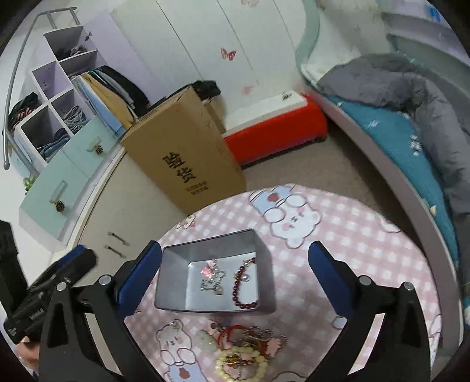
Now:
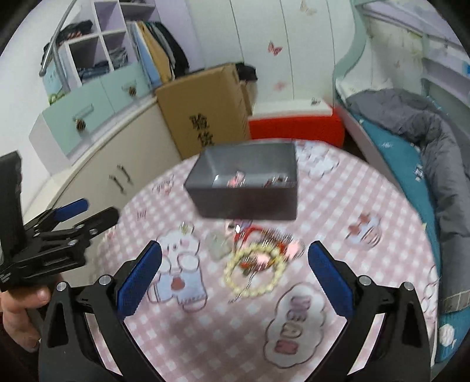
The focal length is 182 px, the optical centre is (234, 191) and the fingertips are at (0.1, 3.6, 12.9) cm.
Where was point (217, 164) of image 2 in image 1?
[186, 258]
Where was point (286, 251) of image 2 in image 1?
[266, 349]
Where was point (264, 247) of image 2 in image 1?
[244, 349]
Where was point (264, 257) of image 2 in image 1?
[247, 355]
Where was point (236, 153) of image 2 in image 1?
[201, 246]
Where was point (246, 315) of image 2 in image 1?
out of view
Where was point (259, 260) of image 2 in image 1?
[243, 358]
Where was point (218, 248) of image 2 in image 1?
[207, 345]
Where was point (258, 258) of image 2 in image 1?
[241, 356]
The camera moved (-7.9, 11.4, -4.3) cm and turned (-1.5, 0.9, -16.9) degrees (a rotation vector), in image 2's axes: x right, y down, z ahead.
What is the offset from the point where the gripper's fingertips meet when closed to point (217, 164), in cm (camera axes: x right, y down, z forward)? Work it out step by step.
Match in image 1: (186, 258)
Lens distortion: small
Corrected for the turn = (186, 258) rotated by (1.5, -0.9, 16.9) degrees = (167, 236)
Shift in y = 236 - 164 = 72 px
Pixels from centre = 236 - 191 = 45 px
Depth = (focal length · move down - pixels from centre · move ahead) / shift = (182 · 11.4 - 45 · (-4.3)) / 72 = (2074.8 - (-193.5)) / 72 = 2268.3 / 72 = 31.5 cm
Right of the camera = (x - centre x) · depth / focal length = (217 - 234) · 31.5 / 182 = -2.9 cm
Down from the camera = (y - centre y) · depth / focal length = (164 - 191) · 31.5 / 182 = -4.7 cm
From the fingertips = (right, down, depth) - fingertips = (-2.9, -4.7, 31.5) - (0.1, 3.6, 12.9) = (-3.0, -8.3, 18.6) cm
Between the fingers? no
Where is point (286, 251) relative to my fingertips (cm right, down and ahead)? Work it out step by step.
Match in image 1: (266, 349)
Lens distortion: too large to triangulate
Estimated depth ≈ 19.8 cm
Right of the camera ≈ 6.0 cm
Down from the camera ≈ 6.9 cm
From the fingertips = (right, down, depth) - fingertips = (6.0, 6.9, 19.8) - (0.1, 3.6, 12.9) = (5.9, 3.3, 6.9) cm
Between the fingers? no
